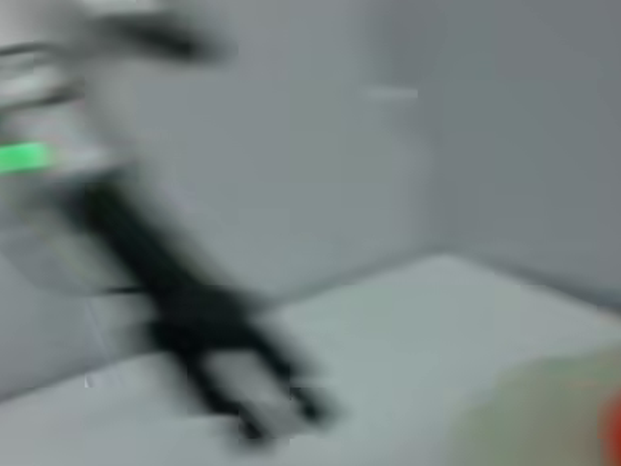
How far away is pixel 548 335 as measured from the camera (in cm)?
78.3

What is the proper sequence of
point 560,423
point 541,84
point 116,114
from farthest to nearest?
point 116,114 > point 541,84 > point 560,423

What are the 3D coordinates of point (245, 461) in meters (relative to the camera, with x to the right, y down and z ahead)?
(-0.047, 0.166, 0.696)

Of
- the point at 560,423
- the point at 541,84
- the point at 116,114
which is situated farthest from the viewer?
the point at 116,114

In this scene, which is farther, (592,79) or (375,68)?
(375,68)

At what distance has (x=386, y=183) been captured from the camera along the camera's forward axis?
3.378 ft

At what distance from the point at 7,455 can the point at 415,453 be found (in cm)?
34.7

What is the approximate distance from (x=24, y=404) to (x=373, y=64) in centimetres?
45.1

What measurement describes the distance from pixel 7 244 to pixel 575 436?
541mm

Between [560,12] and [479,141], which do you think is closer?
[560,12]

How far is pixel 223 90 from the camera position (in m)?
0.944

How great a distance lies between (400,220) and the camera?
3.418 feet

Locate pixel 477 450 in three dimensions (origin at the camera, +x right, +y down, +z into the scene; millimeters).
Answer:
(105, 137, 608)

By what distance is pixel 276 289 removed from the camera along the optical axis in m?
1.013

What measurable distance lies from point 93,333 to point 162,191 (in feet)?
0.514

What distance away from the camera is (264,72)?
95.7cm

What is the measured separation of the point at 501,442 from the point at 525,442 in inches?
0.61

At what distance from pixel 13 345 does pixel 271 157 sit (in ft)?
1.018

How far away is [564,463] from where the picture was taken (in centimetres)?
59.9

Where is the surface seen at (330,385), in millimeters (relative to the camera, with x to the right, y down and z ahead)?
(16, 124, 785)

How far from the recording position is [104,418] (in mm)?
818

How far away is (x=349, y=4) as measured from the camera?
3.172 ft

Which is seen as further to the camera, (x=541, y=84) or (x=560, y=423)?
(x=541, y=84)
